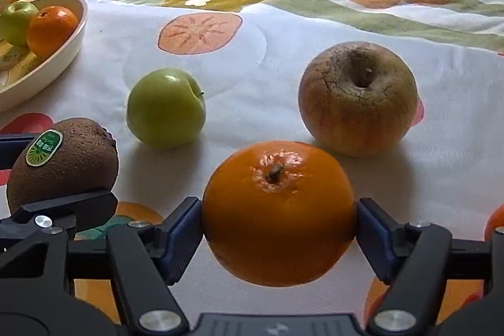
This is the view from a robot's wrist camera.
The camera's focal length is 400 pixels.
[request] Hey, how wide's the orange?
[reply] about 5.0 cm
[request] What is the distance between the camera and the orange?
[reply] about 11.8 cm
